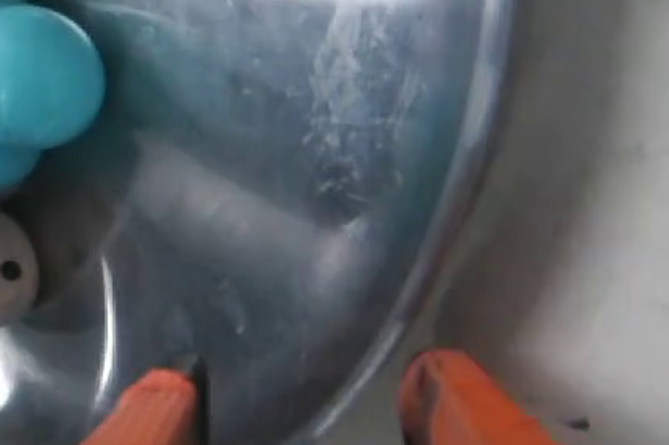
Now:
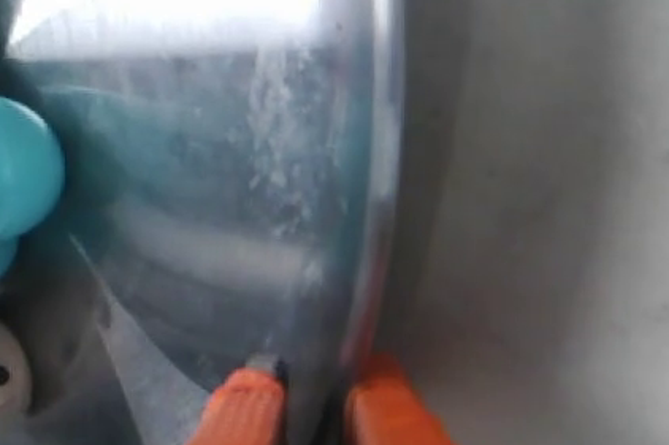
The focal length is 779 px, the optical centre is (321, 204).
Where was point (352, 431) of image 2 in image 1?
on the gripper
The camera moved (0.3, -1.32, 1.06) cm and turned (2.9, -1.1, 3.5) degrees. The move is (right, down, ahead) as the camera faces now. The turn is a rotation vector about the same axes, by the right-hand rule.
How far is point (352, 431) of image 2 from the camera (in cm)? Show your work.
Match in image 1: it moves with the camera, so can't triangulate
Estimated depth ≈ 10.3 cm
